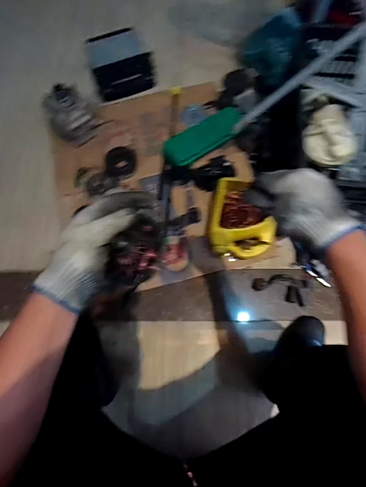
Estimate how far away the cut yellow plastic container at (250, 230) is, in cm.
83.2
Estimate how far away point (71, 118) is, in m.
0.921
